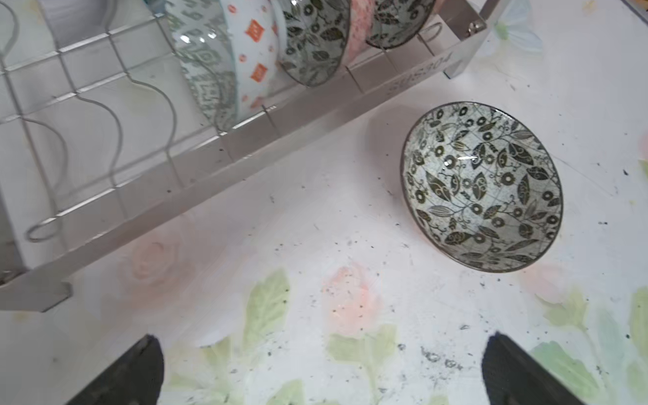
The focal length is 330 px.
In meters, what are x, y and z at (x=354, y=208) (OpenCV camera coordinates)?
(0.026, 0.003, 0.279)

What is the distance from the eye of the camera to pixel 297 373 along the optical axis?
24.4 centimetres

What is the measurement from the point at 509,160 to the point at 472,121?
0.042 meters

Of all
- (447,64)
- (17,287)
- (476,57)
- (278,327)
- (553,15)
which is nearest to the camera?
(17,287)

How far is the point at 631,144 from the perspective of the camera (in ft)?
1.047

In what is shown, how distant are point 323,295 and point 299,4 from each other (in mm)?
227

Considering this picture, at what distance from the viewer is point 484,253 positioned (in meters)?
0.244

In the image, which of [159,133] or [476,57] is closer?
[159,133]

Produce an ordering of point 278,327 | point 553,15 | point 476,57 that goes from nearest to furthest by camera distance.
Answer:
point 278,327 → point 476,57 → point 553,15

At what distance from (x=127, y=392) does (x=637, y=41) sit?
0.529 m

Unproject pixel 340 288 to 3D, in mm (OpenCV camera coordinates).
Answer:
(12, 60, 261)

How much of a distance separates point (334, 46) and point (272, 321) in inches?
8.25

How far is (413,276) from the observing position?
268 millimetres

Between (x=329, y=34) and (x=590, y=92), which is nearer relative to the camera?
(x=329, y=34)

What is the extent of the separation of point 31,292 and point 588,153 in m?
0.450

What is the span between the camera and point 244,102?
0.656 feet

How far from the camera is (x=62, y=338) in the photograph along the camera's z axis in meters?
0.238

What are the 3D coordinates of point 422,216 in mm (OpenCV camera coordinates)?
(78, 9, 265)

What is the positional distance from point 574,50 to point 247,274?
1.309ft

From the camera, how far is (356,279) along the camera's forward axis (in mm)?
264

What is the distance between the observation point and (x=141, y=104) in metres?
0.286

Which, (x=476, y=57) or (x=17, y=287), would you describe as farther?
(x=476, y=57)

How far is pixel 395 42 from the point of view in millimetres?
264
